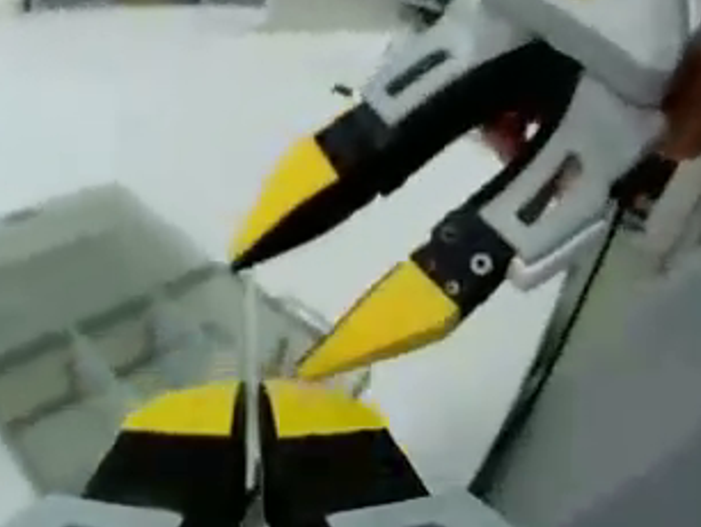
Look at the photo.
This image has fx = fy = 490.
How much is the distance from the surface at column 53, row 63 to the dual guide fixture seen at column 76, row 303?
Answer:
Roughly 0.591 m.
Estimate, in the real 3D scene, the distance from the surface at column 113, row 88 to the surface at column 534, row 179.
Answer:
Roughly 0.623 m.
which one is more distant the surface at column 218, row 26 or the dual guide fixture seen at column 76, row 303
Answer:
The surface at column 218, row 26.
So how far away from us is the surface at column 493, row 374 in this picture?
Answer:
Roughly 0.342 m.
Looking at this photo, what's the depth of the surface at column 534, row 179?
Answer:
Roughly 0.134 m.
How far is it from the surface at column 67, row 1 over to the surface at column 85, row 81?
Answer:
Roughly 2.550 m.
